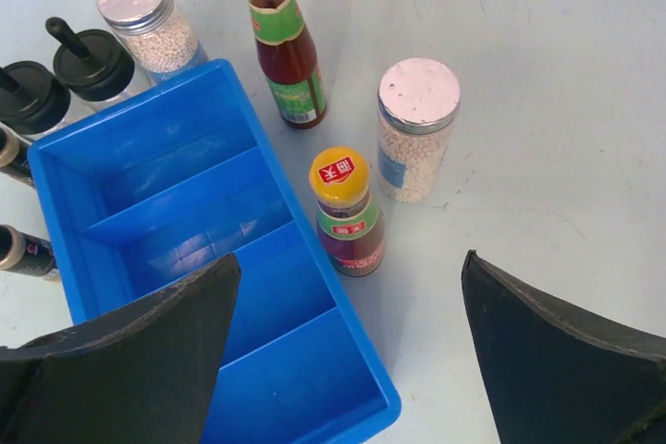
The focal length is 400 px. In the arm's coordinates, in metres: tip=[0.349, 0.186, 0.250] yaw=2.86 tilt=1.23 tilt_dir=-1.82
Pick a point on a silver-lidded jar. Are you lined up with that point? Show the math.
Silver-lidded jar: at (149, 23)
Going straight down, the gripper lands at: (372, 322)
Offset right in the image ≈ -0.169 m
Offset up in the image ≈ 0.222 m
Image right, in the arm's axes = (cos(yaw), sin(yaw)) = (cos(2.86), sin(2.86)) = (-0.961, 0.278)
Image up, in the arm's axes = (-sin(yaw), cos(yaw)) = (-0.278, -0.961)
Move = offset right × image right + offset up × image up = -0.169 × (-0.961, 0.278) + 0.222 × (-0.278, -0.961) = (0.101, -0.260) m
New position = tip + move = (0.349, 0.186) + (0.101, -0.260) = (0.450, -0.074) m
Distance to move = √(0.101² + (-0.260)²) = 0.279 m
Lined up (within 0.02 m)? 0.279 ≥ 0.02, so no
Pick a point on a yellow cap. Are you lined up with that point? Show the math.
Yellow cap: at (339, 166)
Going straight down, the gripper lands at: (372, 322)
Offset right in the image ≈ -0.009 m
Offset up in the image ≈ 0.067 m
Image right, in the arm's axes = (cos(yaw), sin(yaw)) = (cos(2.86), sin(2.86)) = (-0.961, 0.278)
Image up, in the arm's axes = (-sin(yaw), cos(yaw)) = (-0.278, -0.961)
Move = offset right × image right + offset up × image up = -0.009 × (-0.961, 0.278) + 0.067 × (-0.278, -0.961) = (-0.010, -0.067) m
New position = tip + move = (0.349, 0.186) + (-0.010, -0.067) = (0.339, 0.119) m
Distance to move = √((-0.010)² + (-0.067)²) = 0.068 m
Lined up (within 0.02 m)? 0.068 ≥ 0.02, so no
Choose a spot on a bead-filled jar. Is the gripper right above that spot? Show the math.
Bead-filled jar: at (419, 90)
Going straight down, the gripper lands at: (372, 322)
Offset right in the image ≈ 0.041 m
Offset up in the image ≈ 0.144 m
Image right, in the arm's axes = (cos(yaw), sin(yaw)) = (cos(2.86), sin(2.86)) = (-0.961, 0.278)
Image up, in the arm's axes = (-sin(yaw), cos(yaw)) = (-0.278, -0.961)
Move = offset right × image right + offset up × image up = 0.041 × (-0.961, 0.278) + 0.144 × (-0.278, -0.961) = (-0.079, -0.127) m
New position = tip + move = (0.349, 0.186) + (-0.079, -0.127) = (0.270, 0.059) m
Distance to move = √((-0.079)² + (-0.127)²) = 0.150 m
Lined up (within 0.02 m)? 0.150 ≥ 0.02, so no
